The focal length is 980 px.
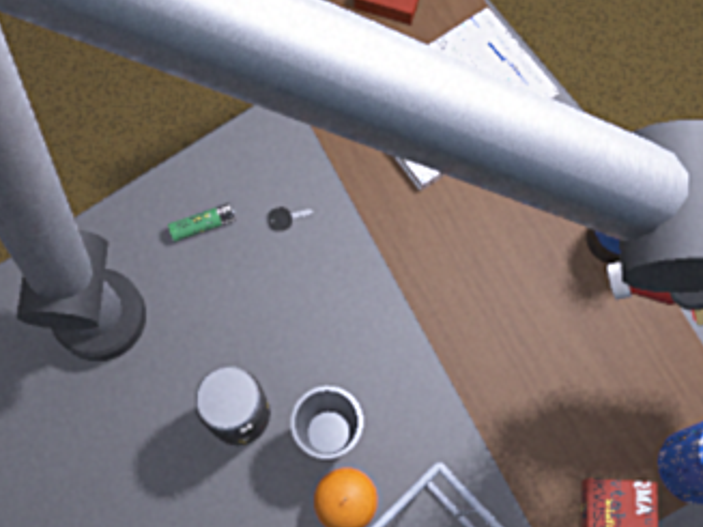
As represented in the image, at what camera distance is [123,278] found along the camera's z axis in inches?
40.92

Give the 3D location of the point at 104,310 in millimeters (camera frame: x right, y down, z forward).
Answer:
(-241, 46, 972)

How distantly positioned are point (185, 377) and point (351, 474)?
20.8 cm

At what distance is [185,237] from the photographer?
107.8cm

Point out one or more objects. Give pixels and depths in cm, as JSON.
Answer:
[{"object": "box", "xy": [620, 523], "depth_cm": 97.5}, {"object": "jar", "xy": [233, 405], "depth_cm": 92.2}, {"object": "block", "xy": [385, 1], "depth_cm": 114.1}]

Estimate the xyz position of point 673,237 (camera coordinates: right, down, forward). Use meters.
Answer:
(0.170, -0.014, 0.512)

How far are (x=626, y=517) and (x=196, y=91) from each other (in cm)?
114.9

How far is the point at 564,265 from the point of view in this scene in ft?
3.543

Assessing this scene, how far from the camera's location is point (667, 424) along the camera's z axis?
1.030m

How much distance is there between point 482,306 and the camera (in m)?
1.066

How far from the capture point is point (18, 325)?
1060 millimetres

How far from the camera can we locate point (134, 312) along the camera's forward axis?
1028mm

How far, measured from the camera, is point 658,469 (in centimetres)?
101.1
